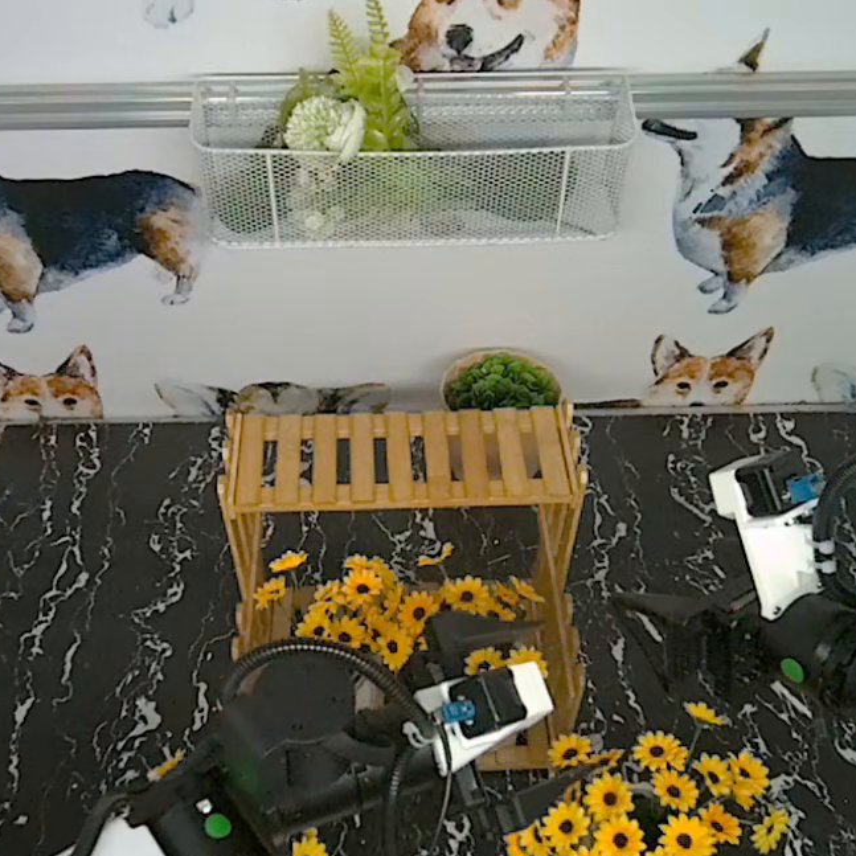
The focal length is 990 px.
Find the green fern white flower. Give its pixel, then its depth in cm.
(349, 109), 82.8 cm
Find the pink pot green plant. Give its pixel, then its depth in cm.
(486, 379), 111.2 cm
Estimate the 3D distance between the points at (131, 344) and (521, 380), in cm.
47.5
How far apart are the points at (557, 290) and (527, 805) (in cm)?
71.3
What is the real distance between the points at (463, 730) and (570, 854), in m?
0.26
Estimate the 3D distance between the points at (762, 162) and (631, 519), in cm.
40.5
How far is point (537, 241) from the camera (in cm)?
93.1
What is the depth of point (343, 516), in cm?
113.4
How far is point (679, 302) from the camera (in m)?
1.15
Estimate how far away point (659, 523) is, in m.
1.15
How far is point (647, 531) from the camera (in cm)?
113.4
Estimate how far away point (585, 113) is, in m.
0.94
